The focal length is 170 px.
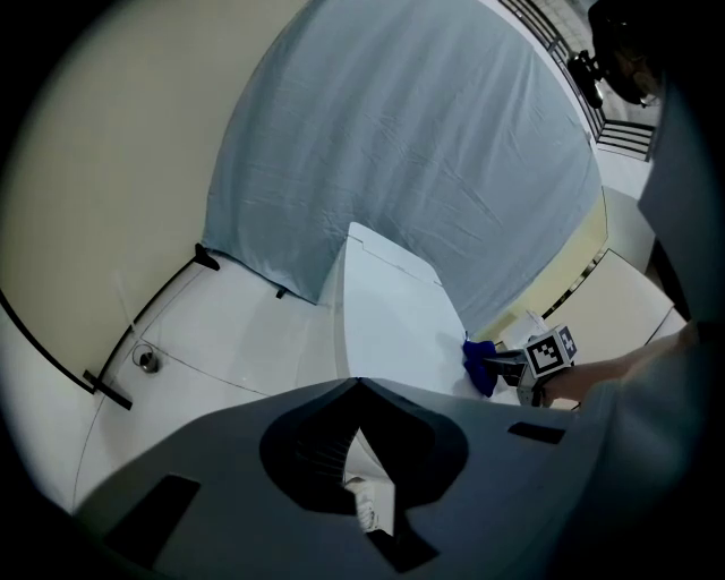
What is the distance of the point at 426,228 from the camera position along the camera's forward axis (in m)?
0.688

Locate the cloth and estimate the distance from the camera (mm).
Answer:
(479, 366), 331 mm

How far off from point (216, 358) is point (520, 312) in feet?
6.418

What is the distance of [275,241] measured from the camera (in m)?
0.720

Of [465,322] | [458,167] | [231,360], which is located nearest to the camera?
[231,360]

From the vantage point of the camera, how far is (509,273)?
2.591 ft

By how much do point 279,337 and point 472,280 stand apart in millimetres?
965

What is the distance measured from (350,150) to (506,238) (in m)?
0.831

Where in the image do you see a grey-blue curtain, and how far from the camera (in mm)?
[420,137], 513 mm

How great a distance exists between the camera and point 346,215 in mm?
669

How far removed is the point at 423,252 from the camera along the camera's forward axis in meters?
0.740

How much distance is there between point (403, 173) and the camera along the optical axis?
0.586m

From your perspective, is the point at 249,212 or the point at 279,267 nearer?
the point at 249,212

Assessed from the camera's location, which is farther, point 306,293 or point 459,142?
point 306,293

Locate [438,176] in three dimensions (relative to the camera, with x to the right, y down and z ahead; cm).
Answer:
(30.5, -44.1, 58.3)

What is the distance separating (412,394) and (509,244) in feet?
3.272

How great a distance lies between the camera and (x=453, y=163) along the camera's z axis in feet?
1.814

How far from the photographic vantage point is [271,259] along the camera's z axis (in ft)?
2.503

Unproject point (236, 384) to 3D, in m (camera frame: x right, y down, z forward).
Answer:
(-0.404, 0.315, 0.427)
